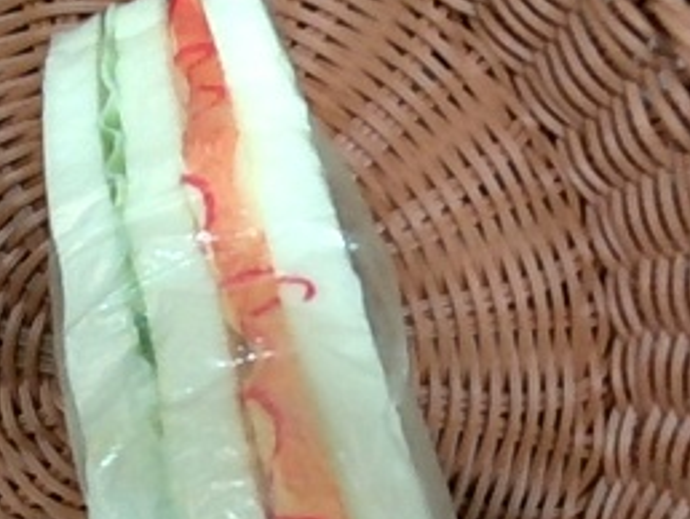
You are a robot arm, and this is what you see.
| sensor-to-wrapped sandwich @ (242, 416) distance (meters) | 0.153 |
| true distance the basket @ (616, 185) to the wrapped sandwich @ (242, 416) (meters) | 0.120 |
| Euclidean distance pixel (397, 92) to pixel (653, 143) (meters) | 0.059 |
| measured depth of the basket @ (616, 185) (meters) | 0.236 |
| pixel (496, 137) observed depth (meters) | 0.243 |
